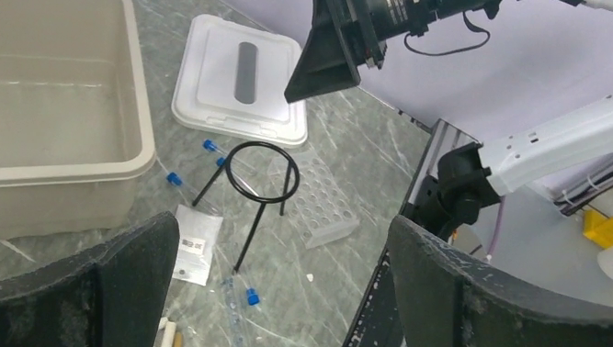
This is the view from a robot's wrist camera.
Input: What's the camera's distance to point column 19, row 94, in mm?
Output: 515
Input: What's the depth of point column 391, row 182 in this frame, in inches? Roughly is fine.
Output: 26
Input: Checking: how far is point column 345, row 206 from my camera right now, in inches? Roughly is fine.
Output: 22
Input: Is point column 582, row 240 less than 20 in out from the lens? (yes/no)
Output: No.
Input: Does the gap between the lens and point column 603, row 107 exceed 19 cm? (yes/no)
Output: Yes.
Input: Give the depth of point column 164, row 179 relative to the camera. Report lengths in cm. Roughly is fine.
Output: 52
